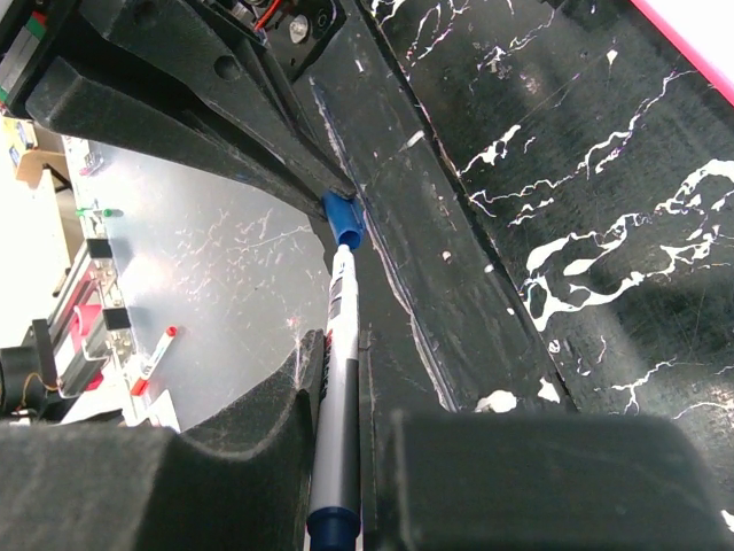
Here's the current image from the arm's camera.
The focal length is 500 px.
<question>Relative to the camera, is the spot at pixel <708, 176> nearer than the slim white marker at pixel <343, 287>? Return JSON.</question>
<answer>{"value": false}</answer>
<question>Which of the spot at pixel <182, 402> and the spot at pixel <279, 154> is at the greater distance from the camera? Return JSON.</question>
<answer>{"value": "spot at pixel <182, 402>"}</answer>
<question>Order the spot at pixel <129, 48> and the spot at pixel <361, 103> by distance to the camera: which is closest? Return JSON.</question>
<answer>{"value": "spot at pixel <129, 48>"}</answer>
